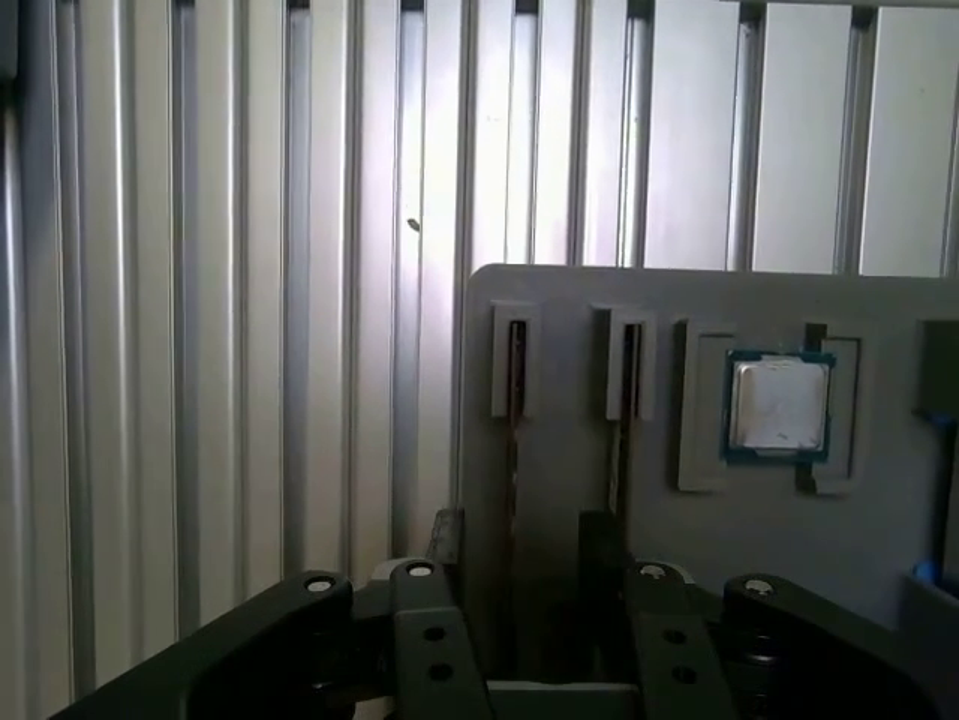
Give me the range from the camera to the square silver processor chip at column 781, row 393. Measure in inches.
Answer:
about 7.7 in
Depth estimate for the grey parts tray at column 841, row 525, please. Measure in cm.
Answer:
about 21.0 cm
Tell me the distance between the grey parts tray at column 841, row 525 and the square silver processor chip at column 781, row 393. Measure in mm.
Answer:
about 58 mm
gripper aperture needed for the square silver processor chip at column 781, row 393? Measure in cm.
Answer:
about 3.2 cm
